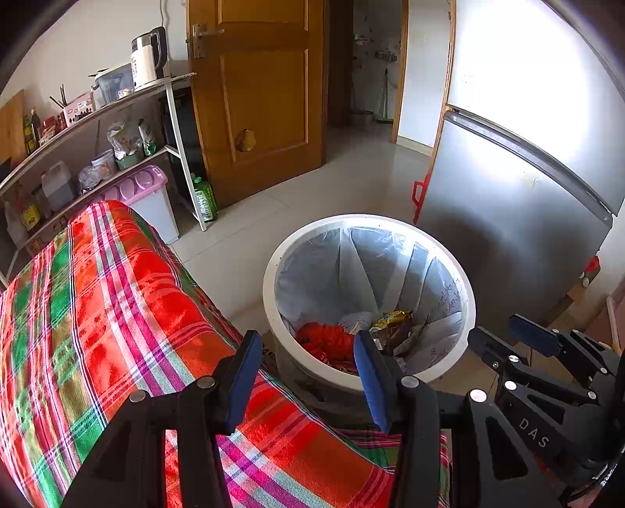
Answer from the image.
[request] Tell me the distance from the camera to point (x=348, y=448).
[reply] 0.12 meters
[request] Which one is closer up, point (x=432, y=272) or point (x=354, y=147)?
[reply] Point (x=432, y=272)
[request] Would you say point (x=394, y=148) lies more than 1 meter from where the camera is? Answer yes or no.
[reply] Yes
[request] How far does point (x=419, y=170) sit from point (x=394, y=148)?
[reply] 0.51 meters
[request] Quick one: how much further out is point (x=333, y=143) than point (x=419, y=170)?
[reply] 0.29 meters
[request] How far apart are point (x=307, y=170) and point (x=348, y=448) in real space, point to point?
[reply] 1.57 meters
[request] Camera distance of point (x=307, y=170)?
[reply] 1.48 meters
